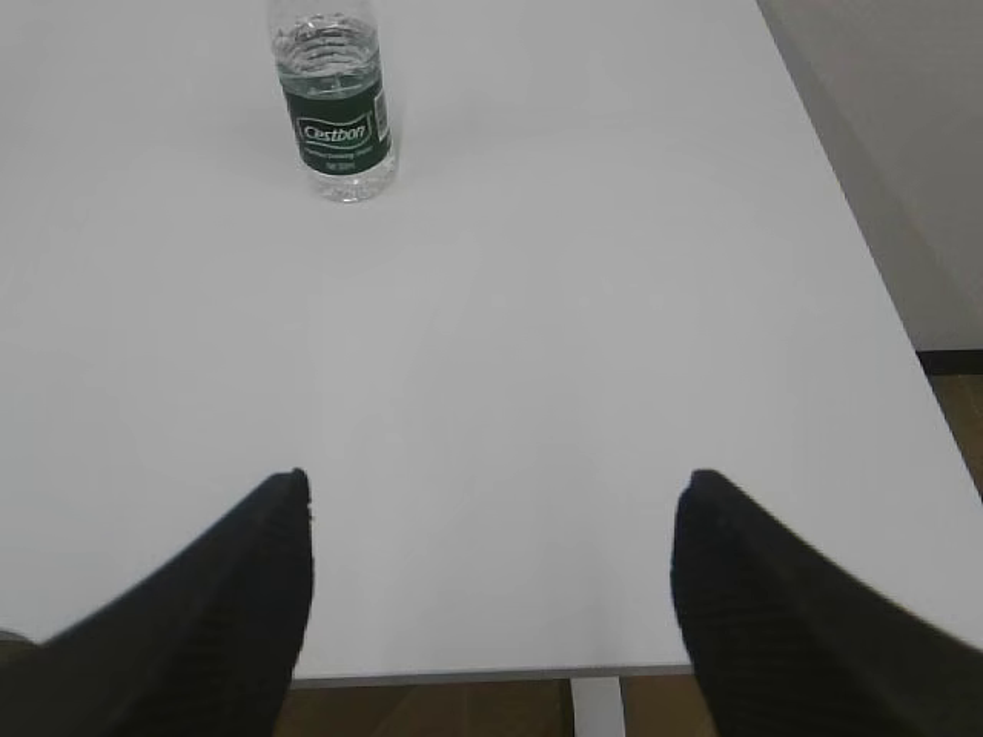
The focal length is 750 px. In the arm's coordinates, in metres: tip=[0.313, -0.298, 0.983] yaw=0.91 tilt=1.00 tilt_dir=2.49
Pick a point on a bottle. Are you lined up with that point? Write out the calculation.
Bottle: at (335, 105)
Going straight down, the gripper lands at: (487, 693)
Offset right in the image ≈ -0.077 m
Offset up in the image ≈ 0.278 m
Image right, in the arm's axes = (cos(yaw), sin(yaw)) = (cos(0.91), sin(0.91)) = (0.614, 0.790)
Image up, in the arm's axes = (-sin(yaw), cos(yaw)) = (-0.790, 0.614)
Move = offset right * image right + offset up * image up = -0.077 * (0.614, 0.790) + 0.278 * (-0.790, 0.614) = (-0.267, 0.110) m
New position = tip + move = (0.313, -0.298) + (-0.267, 0.110) = (0.046, -0.188) m
Length of the move = sqrt((-0.267)^2 + 0.110^2) = 0.289 m
Lined up (within 0.02 m)? 0.289 >= 0.02, so no
